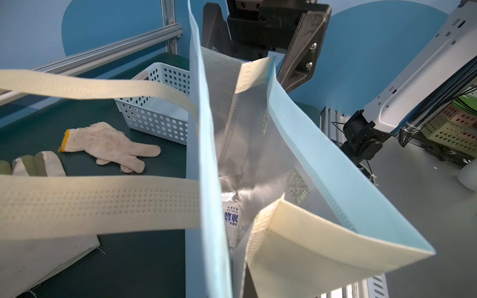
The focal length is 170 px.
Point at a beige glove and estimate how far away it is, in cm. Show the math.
Pixel: (105, 143)
Opposite edges: (65, 131), (141, 156)
Apparent size = √((141 - 65)² + (156 - 131)²) = 80 px
Physical size ≈ 16.8 cm
Depth = focal length × physical size / apparent size = 170 × 16.8 / 80 = 35.7 cm
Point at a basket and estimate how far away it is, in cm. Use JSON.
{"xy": [151, 115], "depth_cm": 37.5}
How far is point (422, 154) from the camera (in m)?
0.621
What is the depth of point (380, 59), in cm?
54.6
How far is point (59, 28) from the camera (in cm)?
40.2
